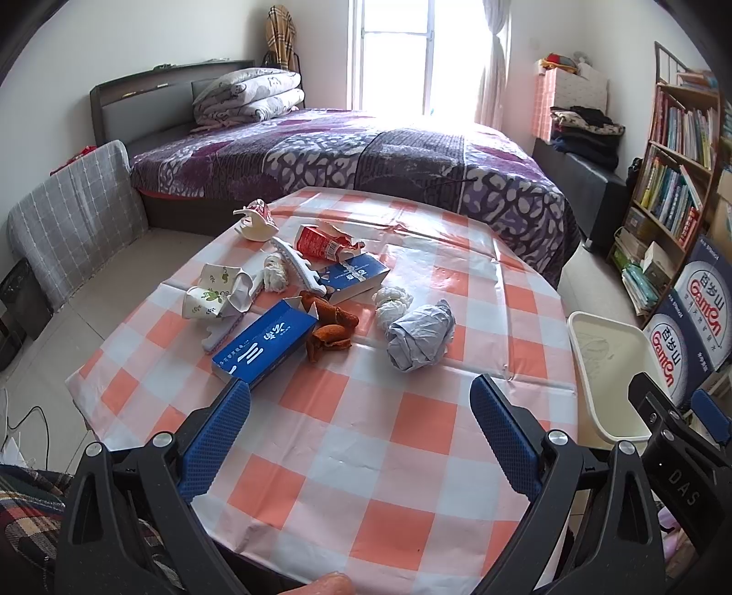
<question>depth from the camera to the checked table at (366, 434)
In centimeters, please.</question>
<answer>23.6 cm</answer>
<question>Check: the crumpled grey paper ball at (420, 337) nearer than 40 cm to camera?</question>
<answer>yes</answer>
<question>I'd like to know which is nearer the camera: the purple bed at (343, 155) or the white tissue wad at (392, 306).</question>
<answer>the white tissue wad</answer>
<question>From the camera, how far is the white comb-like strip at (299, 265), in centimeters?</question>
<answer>35.9 cm</answer>
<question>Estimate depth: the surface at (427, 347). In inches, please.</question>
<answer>10.5 in</answer>
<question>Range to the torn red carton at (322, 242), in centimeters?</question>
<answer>40.2 cm</answer>
